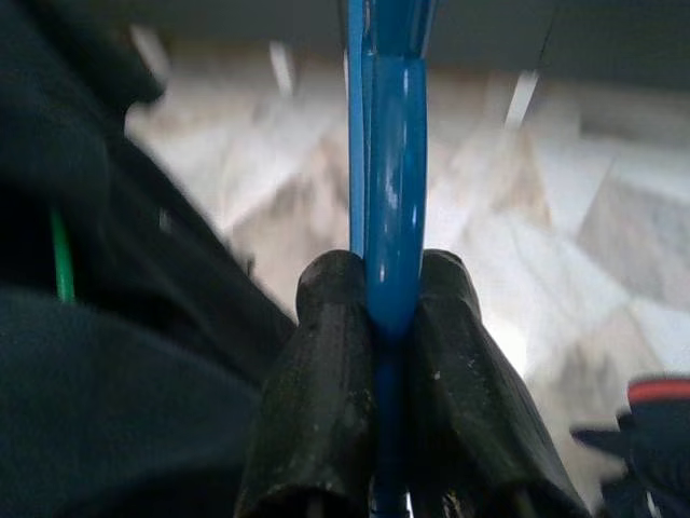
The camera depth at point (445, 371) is 0.060 meters.
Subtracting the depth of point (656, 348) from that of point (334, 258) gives -0.627 meters.
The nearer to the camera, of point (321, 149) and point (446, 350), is point (446, 350).
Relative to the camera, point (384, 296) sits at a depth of 0.071 meters.
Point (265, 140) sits 1.054 meters from the camera.
